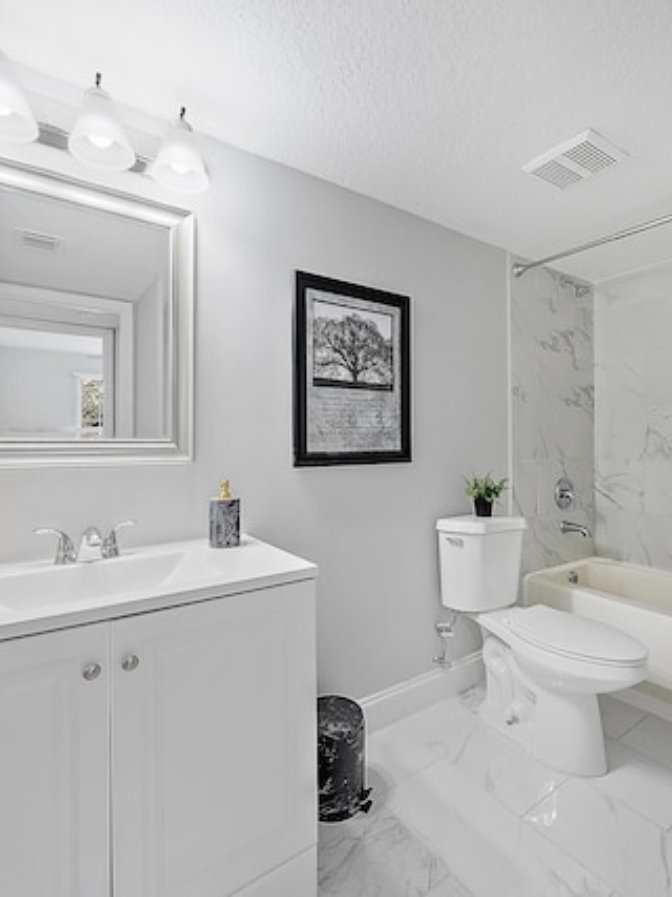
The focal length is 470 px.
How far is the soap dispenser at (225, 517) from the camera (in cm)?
143.8
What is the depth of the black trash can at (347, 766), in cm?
148.1
